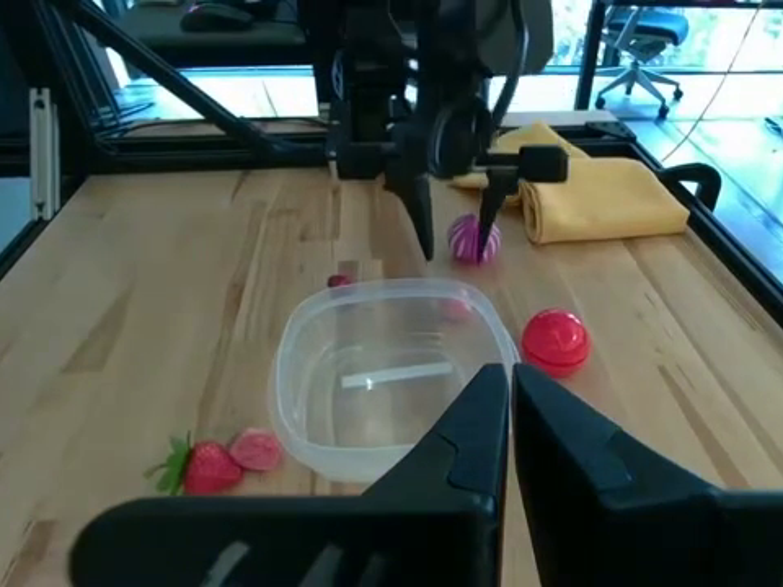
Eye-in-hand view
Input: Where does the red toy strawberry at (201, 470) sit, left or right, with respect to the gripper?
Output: Left.
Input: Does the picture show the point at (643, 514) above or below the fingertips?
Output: Below.
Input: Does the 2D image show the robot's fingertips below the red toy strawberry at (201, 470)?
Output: No.
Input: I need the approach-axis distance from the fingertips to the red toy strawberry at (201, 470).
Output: 176 mm.
